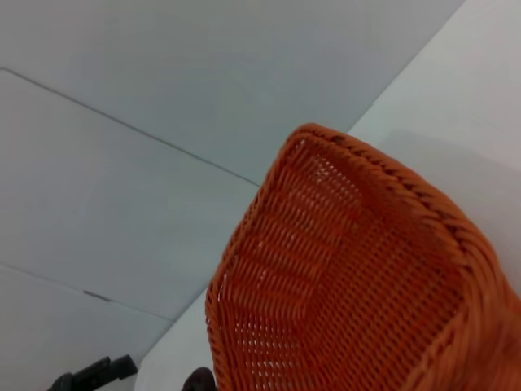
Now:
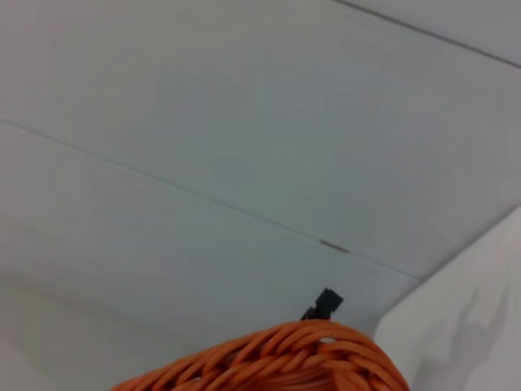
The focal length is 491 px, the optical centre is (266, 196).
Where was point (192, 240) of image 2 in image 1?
out of view
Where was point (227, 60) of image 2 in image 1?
[0, 142]
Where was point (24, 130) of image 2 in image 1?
out of view
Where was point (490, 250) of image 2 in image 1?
hidden
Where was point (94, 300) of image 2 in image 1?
out of view
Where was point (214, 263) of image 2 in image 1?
out of view
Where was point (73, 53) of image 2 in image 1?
out of view
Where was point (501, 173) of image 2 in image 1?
[217, 237]
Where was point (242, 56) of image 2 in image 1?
[14, 141]
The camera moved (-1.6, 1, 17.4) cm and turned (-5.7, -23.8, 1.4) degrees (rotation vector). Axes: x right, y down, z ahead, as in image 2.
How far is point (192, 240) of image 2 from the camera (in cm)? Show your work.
In image 1: out of view, so can't triangulate
Depth ≈ 79.0 cm
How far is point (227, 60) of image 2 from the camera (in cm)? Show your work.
In image 1: (0, 142)
Lens distortion: small
With the camera's turn undone = (0, 142) rotated by (5.7, 23.8, -1.4) degrees = (223, 104)
Shift in y = 104 - 60 = 44 px
Pixels from centre = 104 - 196 = -92 px
Depth = (focal length × move down - pixels from centre × move ahead) / shift = (491 × 1 - (-92) × 17.4) / 44 = (491 - (-1600.8)) / 44 = 2091.8 / 44 = 47.5 cm
